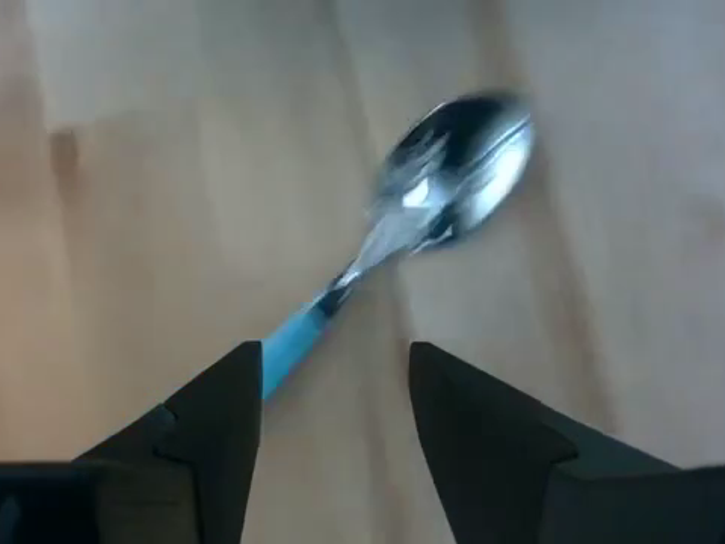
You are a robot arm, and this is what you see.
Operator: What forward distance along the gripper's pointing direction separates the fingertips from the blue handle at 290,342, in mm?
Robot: ~14 mm
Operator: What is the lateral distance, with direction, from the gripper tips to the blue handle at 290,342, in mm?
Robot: 11 mm left
